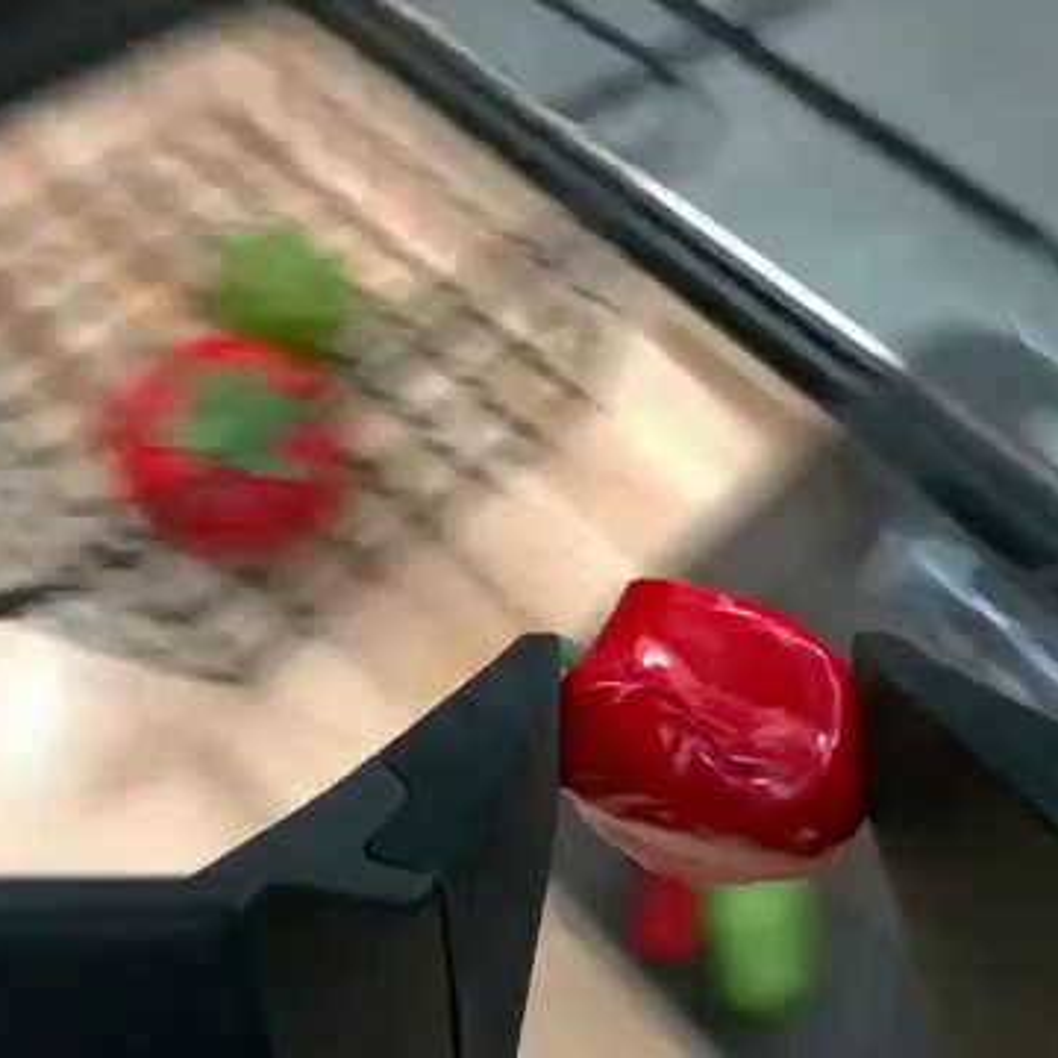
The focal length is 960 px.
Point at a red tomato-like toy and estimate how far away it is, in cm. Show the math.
Position in the image: (706, 695)
Edges: (712, 592), (712, 883)
Apparent span = 883 − 592 = 291 px
Real span ≈ 3.0 cm
Depth = focal length × real span ÷ apparent span = 960 × 3.0 ÷ 291 = 9.9 cm
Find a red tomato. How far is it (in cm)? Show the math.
Position in the image: (227, 454)
Edges: (203, 339), (249, 560)
Apparent span = √((249 − 203)² + (560 − 339)²) = 226 px
Real span ≈ 6.7 cm
Depth = focal length × real span ÷ apparent span = 960 × 6.7 ÷ 226 = 28.5 cm
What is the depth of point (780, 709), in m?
0.094
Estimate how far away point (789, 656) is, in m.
0.098
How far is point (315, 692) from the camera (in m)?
0.299
